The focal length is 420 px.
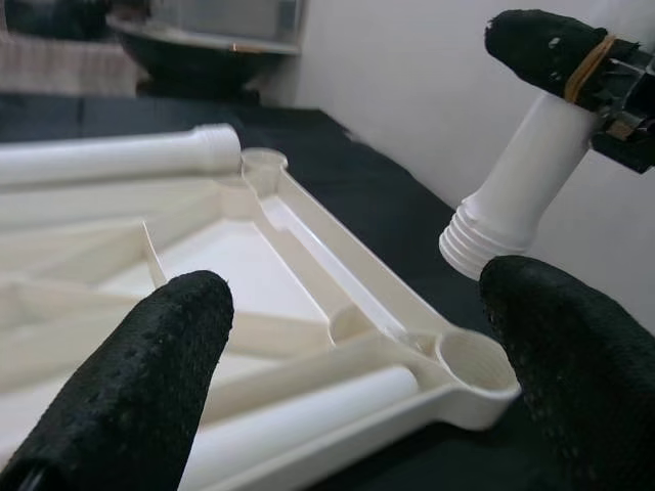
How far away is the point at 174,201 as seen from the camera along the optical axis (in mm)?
380

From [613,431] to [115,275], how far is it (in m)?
0.30

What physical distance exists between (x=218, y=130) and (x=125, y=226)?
0.501ft

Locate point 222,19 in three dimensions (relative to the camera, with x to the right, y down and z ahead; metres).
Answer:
(-0.205, -0.445, 0.807)

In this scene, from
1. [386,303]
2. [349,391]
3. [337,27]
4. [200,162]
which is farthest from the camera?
[337,27]

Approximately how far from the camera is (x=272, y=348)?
0.26 metres

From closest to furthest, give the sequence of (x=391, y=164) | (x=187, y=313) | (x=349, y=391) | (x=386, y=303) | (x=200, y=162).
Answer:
(x=187, y=313), (x=349, y=391), (x=386, y=303), (x=200, y=162), (x=391, y=164)

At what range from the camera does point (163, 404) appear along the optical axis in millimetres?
64

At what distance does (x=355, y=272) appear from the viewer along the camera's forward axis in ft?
1.15

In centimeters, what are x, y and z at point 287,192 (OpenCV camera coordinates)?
(-4.3, -5.8, 44.1)

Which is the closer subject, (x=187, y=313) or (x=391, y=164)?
(x=187, y=313)

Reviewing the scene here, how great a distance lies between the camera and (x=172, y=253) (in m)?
0.32

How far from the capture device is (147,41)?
0.84 meters

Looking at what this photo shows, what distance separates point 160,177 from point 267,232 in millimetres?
111

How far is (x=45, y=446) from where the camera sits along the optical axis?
5.3cm

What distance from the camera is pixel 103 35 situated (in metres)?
0.94

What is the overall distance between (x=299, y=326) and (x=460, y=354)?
0.11 m

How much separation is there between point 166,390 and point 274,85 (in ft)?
3.52

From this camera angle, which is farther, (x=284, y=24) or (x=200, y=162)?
(x=284, y=24)

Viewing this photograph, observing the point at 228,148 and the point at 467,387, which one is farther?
the point at 228,148

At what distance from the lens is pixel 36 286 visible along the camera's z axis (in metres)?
0.24

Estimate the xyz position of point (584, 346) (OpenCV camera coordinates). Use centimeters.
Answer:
(4.3, 1.6, 6.9)

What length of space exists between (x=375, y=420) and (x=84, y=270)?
212mm
